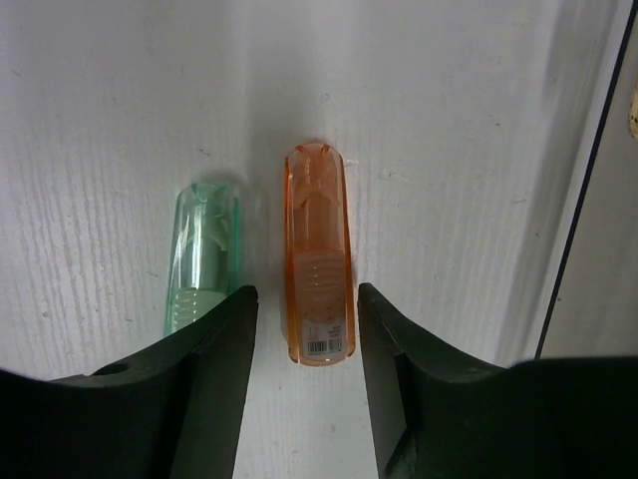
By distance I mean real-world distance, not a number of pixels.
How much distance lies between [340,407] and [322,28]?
0.499 ft

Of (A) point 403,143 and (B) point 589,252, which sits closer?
(A) point 403,143

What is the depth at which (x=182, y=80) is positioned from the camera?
0.409 feet

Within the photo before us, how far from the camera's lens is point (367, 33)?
0.131 metres

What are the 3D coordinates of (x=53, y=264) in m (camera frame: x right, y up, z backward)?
(-0.092, -0.008, -0.135)

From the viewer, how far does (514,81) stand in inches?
5.71

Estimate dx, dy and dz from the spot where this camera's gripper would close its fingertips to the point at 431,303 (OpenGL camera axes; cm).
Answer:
(5.2, -0.7, -1.9)

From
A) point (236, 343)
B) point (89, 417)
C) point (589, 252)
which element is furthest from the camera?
point (589, 252)

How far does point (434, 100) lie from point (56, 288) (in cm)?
15.0

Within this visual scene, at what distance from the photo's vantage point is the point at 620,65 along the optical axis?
0.151m

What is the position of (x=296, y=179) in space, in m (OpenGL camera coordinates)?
(-0.008, 0.021, -0.134)

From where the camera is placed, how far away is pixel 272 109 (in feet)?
0.434

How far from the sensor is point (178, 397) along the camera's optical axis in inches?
2.77

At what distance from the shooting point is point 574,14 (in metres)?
0.141

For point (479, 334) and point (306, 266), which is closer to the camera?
point (306, 266)

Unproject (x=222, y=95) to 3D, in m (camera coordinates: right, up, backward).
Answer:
(-0.032, 0.048, -0.128)

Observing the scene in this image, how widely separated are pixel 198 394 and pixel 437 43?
0.433 ft

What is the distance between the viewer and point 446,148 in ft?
0.486

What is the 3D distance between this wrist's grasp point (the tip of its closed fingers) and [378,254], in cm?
3.2

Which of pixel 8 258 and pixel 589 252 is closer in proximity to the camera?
pixel 8 258

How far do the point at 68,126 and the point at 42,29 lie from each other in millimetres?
27

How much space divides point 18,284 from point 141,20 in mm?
97

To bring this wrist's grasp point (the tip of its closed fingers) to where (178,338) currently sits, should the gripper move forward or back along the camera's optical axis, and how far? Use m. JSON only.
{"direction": "back", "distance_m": 0.056}

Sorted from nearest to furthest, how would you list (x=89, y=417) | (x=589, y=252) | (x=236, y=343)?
(x=89, y=417)
(x=236, y=343)
(x=589, y=252)

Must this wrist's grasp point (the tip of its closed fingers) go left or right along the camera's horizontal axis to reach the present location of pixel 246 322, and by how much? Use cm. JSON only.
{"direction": "left", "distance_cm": 1.9}

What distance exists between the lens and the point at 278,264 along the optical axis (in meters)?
0.148

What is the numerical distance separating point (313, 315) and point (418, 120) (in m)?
0.081
